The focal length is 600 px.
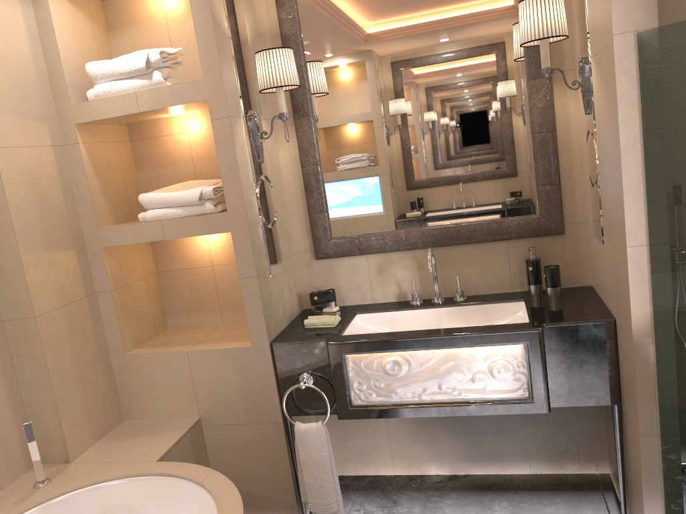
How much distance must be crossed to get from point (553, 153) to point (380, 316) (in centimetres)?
103

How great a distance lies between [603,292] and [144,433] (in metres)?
1.98

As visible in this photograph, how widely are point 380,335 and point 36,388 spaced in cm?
136

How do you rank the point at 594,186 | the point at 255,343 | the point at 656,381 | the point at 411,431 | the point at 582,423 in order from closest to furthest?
the point at 656,381 → the point at 594,186 → the point at 255,343 → the point at 582,423 → the point at 411,431

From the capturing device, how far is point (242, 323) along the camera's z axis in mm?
2887

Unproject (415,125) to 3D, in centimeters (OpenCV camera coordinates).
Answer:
(32, -58, 262)

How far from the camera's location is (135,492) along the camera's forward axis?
2182 mm

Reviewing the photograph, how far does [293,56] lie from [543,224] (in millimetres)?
1273

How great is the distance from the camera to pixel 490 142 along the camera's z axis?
8.42 feet

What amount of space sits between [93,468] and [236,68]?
65.4 inches

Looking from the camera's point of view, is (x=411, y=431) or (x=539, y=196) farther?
(x=411, y=431)

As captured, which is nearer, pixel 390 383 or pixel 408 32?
pixel 390 383

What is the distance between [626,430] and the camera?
7.09 feet

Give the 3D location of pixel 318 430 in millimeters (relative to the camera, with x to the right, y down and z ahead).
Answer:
(-100, 701, 2406)

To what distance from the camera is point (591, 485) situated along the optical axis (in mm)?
2603

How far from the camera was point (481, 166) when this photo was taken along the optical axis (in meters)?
2.59

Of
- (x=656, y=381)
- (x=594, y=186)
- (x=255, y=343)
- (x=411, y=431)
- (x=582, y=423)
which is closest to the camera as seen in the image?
(x=656, y=381)

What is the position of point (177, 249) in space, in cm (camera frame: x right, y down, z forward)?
(-80, -4, 289)

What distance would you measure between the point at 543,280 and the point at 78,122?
6.89 feet

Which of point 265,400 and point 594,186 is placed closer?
point 594,186

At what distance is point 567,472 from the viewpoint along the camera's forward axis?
2.72 m

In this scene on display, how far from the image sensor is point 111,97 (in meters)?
2.40

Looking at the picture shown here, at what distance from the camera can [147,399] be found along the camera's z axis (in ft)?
8.71
